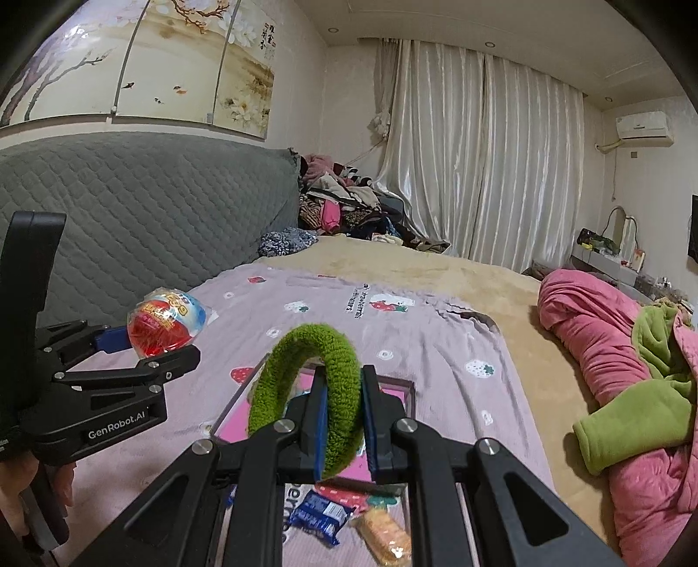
Input: Is the biscuit packet @ (384, 534) located more distant from the camera compared to the egg @ (168, 322)? Yes or no?
Output: yes
Input: Not the pixel distance, the real one: how far is the biscuit packet @ (384, 534) from the spot at (332, 257)? Roughly is fine.
Output: 121cm
Input: What depth does the camera see the spot at (332, 257) at? Roughly is fine.
Output: 131cm
Input: How far is the spot at (390, 93) beyond the spot at (370, 418) as seen from the camera? Roughly is fine.
Output: 196cm
Input: Could you work out the distance between the egg @ (168, 322) and the spot at (370, 418)? Roughly is fine.
Output: 15cm
Input: For the spot at (454, 229) and the spot at (167, 352), whose distance to the camera is larger?
Output: the spot at (454, 229)
